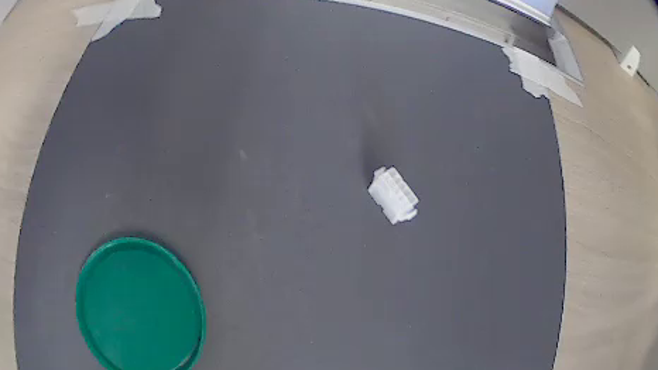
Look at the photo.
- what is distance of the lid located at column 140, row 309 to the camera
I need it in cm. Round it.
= 19
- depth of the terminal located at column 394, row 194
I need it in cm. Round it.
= 20
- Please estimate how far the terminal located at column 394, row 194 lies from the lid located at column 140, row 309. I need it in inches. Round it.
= 6
